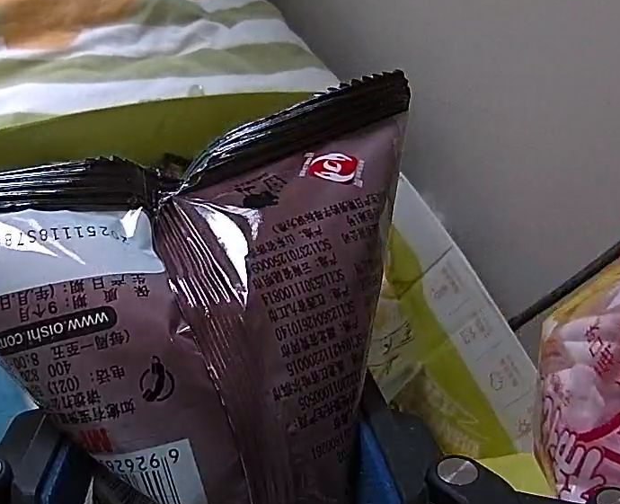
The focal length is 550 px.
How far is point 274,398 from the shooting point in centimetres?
9.2

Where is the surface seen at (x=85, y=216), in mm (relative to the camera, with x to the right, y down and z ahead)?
(-37, -6, 86)

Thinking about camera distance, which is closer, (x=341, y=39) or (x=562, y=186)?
(x=562, y=186)

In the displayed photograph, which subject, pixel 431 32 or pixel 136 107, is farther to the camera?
pixel 431 32

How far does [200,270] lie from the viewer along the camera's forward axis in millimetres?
89

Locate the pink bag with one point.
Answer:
(591,413)

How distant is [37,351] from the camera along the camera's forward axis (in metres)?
0.082

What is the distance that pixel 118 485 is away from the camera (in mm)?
94

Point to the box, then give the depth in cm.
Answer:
(79, 130), 28.8 cm

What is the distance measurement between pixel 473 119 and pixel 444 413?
0.645m

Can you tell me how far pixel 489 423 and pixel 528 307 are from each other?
1.877 ft

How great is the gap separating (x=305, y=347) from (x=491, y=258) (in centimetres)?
86.5

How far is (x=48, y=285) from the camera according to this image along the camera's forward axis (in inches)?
3.19

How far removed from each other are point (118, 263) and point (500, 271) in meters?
0.880

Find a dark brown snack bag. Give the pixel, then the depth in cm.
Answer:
(187, 296), 8.7 cm

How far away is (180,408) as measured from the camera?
0.087 meters

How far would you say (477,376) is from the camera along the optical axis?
1.135 feet

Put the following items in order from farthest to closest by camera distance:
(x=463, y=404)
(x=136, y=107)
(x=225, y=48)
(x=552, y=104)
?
(x=225, y=48) > (x=552, y=104) > (x=463, y=404) > (x=136, y=107)

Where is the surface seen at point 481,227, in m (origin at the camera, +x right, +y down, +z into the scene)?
(0.293, -0.039, 0.912)

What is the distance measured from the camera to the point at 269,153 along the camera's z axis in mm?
94
